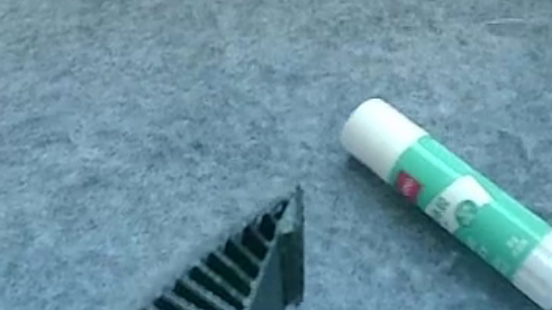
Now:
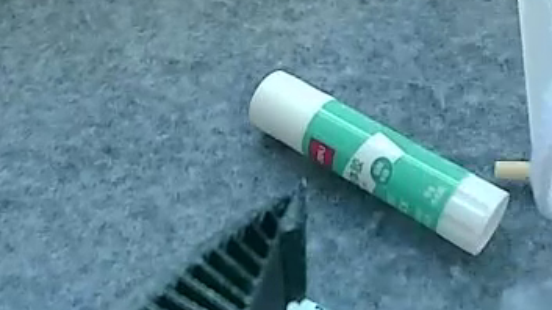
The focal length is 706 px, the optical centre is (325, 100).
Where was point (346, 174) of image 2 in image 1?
[429, 210]
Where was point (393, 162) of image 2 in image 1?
[479, 206]
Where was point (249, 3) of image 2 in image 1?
[350, 26]
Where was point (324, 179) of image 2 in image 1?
[404, 210]
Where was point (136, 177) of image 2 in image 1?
[222, 177]
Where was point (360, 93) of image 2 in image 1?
[448, 131]
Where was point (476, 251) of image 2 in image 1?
[549, 307]
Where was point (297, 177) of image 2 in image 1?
[378, 205]
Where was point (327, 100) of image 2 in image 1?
[422, 135]
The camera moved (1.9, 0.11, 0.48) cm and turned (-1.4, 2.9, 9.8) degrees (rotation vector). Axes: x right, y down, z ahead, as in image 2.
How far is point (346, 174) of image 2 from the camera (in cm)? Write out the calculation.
Match in image 1: (429, 210)
Lens distortion: small
Corrected for the turn = (429, 210) rotated by (1.4, -2.9, -9.8) degrees = (408, 176)
Shift in x = 408 - 346 = 62 px
Pixels from centre = 408 - 325 = 83 px
Depth = (focal length * move right - pixels from centre * move ahead) / shift = (706 * 1.9 - 83 * 0.48) / 62 = (1341.4 - 39.84) / 62 = 1301.56 / 62 = 21.0 cm
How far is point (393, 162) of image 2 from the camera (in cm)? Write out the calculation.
Match in image 1: (479, 206)
Lens distortion: small
Corrected for the turn = (479, 206) rotated by (1.4, -2.9, -9.8) degrees = (456, 163)
Shift in x = 456 - 393 = 63 px
Pixels from centre = 456 - 325 = 131 px
Depth = (focal length * move right - pixels from centre * move ahead) / shift = (706 * 1.9 - 131 * 0.48) / 63 = (1341.4 - 62.88) / 63 = 1278.52 / 63 = 20.3 cm
